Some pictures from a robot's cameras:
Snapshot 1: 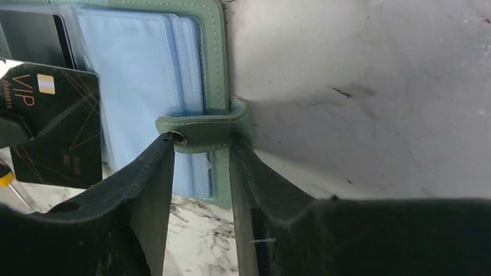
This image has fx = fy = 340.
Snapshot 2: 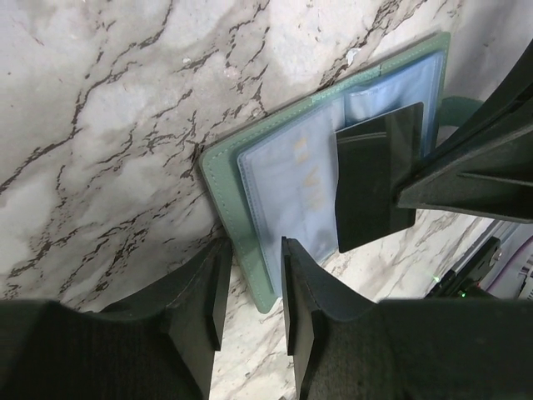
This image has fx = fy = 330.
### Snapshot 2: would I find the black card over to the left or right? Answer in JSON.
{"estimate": "right"}

